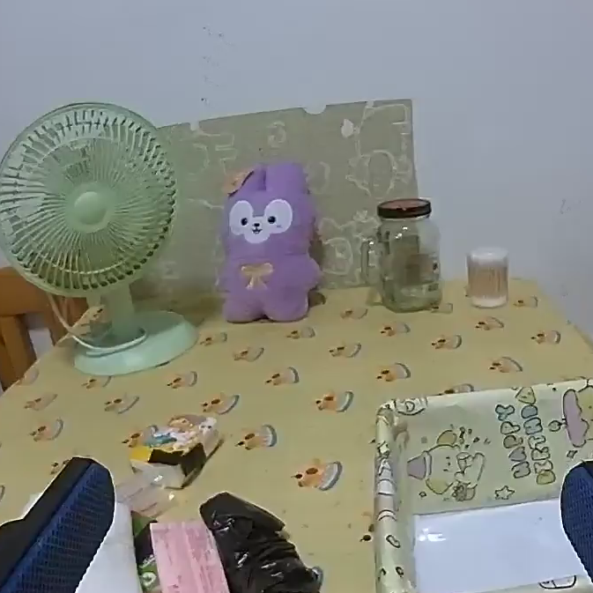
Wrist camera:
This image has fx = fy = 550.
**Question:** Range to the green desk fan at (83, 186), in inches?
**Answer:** 20.0 inches

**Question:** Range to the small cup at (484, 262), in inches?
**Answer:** 27.0 inches

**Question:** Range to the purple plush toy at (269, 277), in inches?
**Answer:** 27.9 inches

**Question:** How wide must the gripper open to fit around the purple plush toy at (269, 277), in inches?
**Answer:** 4.7 inches

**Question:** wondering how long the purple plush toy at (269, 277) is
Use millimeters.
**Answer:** 220 millimeters

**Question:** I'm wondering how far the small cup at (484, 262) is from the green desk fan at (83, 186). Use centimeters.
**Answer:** 49.0 centimeters

